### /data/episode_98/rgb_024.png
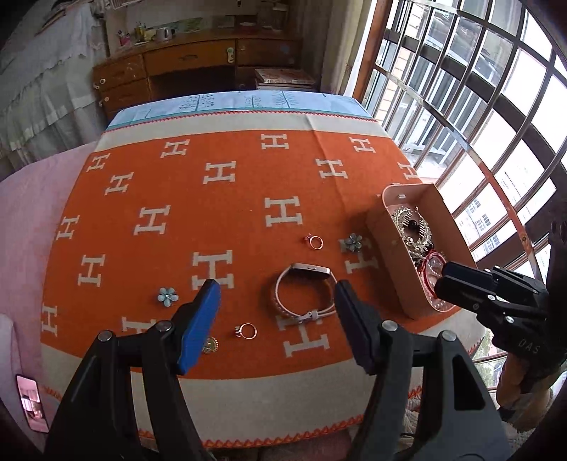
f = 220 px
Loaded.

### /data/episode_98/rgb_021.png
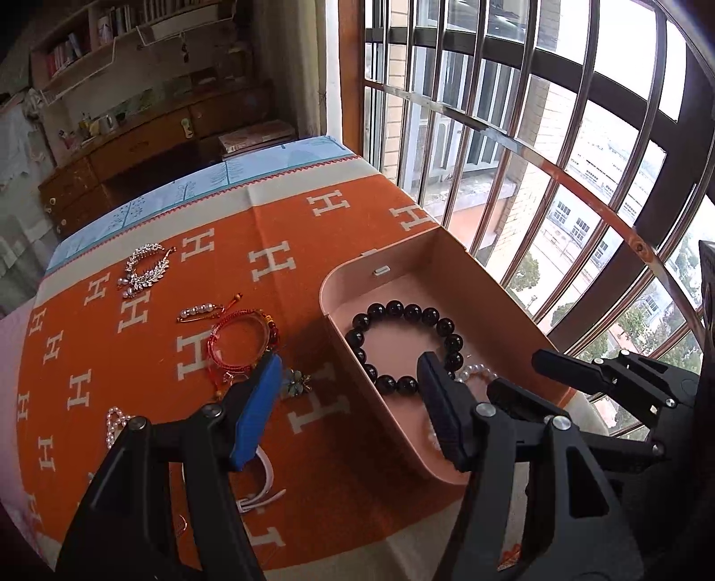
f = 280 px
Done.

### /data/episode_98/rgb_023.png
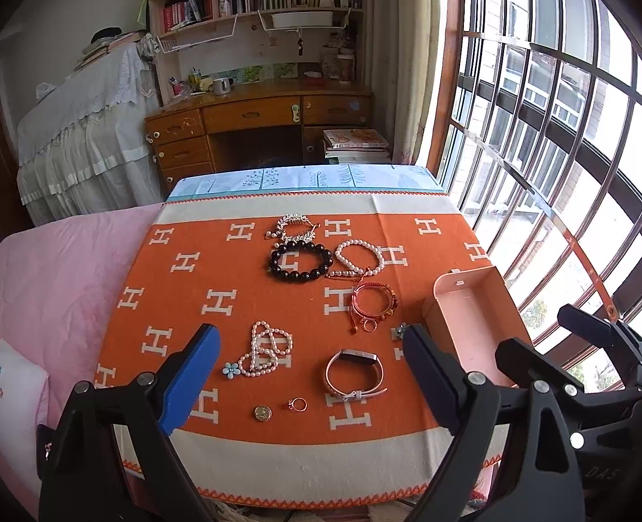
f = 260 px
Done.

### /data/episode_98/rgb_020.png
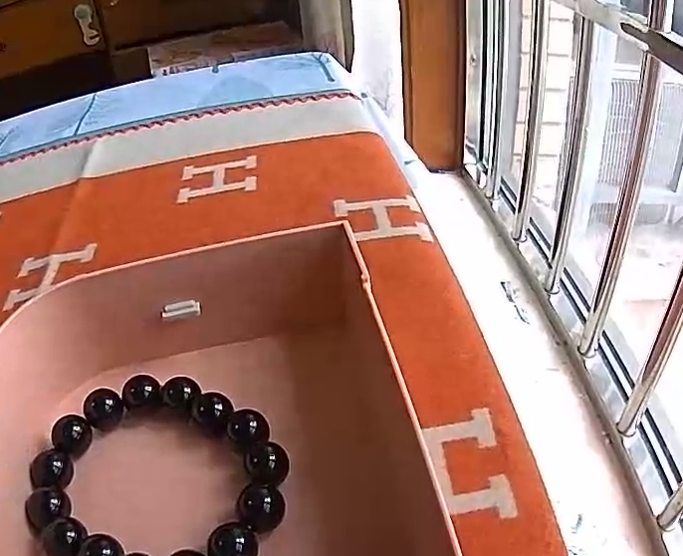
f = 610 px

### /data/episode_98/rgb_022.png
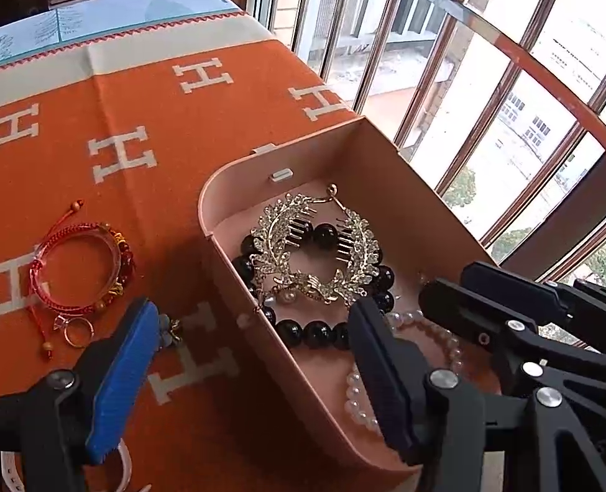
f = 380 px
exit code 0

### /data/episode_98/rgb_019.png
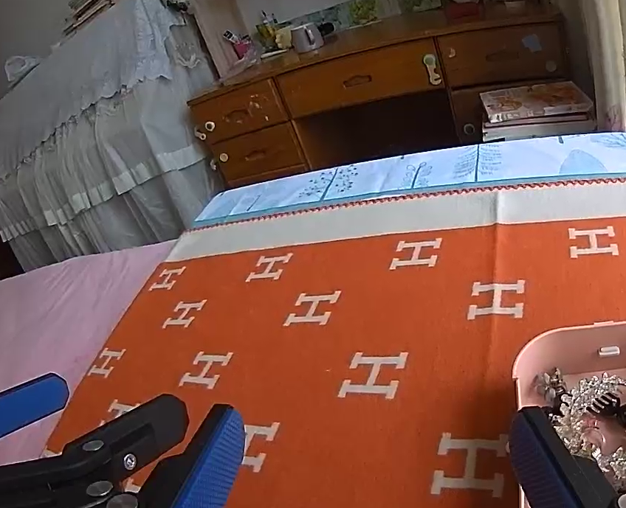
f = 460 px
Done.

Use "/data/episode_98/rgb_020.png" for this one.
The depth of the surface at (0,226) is fourteen inches.
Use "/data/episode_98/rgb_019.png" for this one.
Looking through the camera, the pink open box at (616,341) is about nine inches away.
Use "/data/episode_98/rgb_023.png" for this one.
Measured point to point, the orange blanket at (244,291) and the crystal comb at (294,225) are six inches apart.
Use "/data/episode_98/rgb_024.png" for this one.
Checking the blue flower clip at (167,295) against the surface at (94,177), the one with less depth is the blue flower clip at (167,295).
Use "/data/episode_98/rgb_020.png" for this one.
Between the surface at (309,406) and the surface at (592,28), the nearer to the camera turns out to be the surface at (309,406).
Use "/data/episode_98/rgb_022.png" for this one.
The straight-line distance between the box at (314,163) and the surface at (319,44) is twenty-six inches.
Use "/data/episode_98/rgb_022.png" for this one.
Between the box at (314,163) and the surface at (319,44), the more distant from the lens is the surface at (319,44).
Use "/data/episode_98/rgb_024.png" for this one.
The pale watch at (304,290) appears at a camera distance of nine inches.
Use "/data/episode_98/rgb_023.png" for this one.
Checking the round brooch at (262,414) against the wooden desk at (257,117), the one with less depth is the round brooch.
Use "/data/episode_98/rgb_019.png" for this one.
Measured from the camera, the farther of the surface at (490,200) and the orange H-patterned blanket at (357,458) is the surface at (490,200).
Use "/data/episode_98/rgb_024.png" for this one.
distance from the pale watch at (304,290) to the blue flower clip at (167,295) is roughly six inches
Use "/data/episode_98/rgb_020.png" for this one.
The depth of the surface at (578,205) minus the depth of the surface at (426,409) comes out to twenty inches.
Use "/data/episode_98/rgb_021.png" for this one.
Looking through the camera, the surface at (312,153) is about eighteen inches away.
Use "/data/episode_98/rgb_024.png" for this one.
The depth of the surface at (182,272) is nine inches.
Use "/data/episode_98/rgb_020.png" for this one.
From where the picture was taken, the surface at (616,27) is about twenty inches away.
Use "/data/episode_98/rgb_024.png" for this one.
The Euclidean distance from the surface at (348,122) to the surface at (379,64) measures twenty-five inches.
